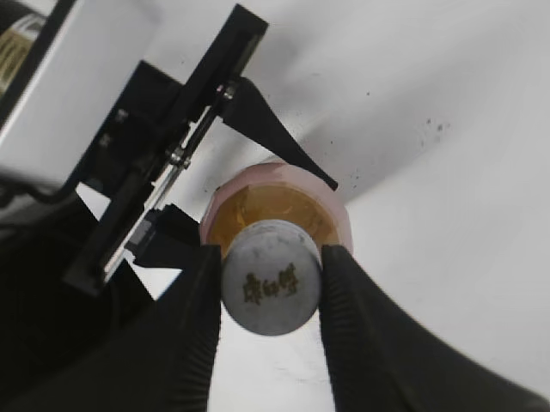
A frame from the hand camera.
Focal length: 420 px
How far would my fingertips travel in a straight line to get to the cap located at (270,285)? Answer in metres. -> 0.012 m
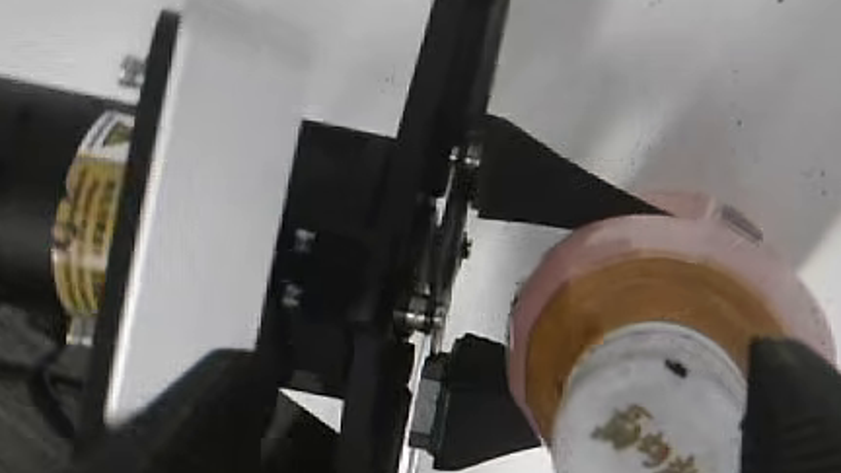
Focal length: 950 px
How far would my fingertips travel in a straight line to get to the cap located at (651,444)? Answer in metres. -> 0.024 m
